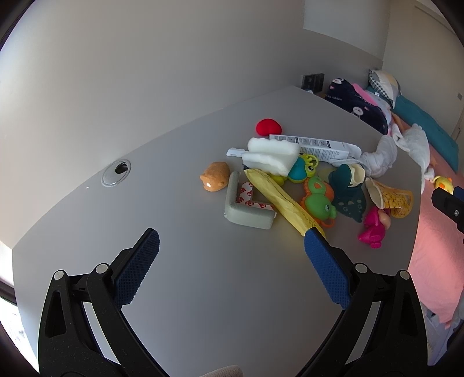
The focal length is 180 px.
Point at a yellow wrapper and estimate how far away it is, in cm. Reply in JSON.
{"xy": [292, 211], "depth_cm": 18.6}
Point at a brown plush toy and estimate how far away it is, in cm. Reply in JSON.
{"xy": [215, 178], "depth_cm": 23.1}
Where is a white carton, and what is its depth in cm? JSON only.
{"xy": [327, 151], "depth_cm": 26.3}
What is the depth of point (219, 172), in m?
0.23
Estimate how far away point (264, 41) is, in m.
0.33
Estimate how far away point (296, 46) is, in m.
0.41
